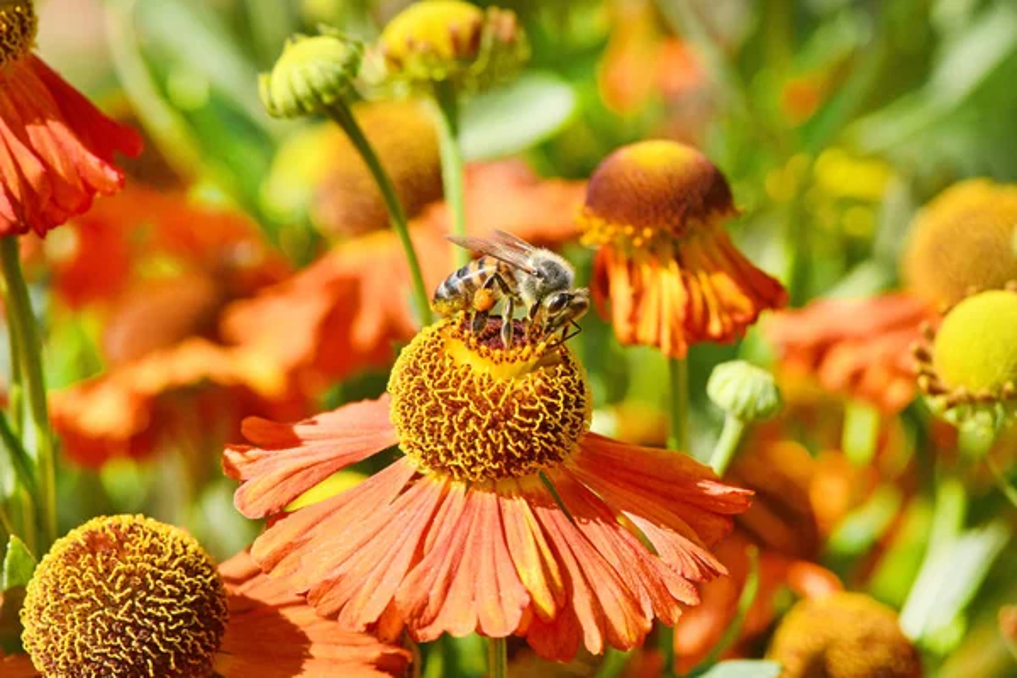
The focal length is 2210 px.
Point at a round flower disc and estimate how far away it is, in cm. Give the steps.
Location: (487, 402)
Edges: (389, 390), (589, 414)
Size in pixels = sqrt((589 - 389)**2 + (414 - 390)**2) = 201 px
Real size ~ 1.8 cm
Depth = focal length * real size / size in pixels = 2210 * 1.8 / 201 = 19.8 cm
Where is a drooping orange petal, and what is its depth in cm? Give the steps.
Location: (587, 583)
Edges: (533, 483), (621, 648)
Size in pixels = sqrt((621 - 533)**2 + (648 - 483)**2) = 187 px
Real size ~ 1.5 cm
Depth = focal length * real size / size in pixels = 2210 * 1.5 / 187 = 17.7 cm
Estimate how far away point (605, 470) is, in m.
0.20
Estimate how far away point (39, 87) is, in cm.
20.1
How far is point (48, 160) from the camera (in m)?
0.19
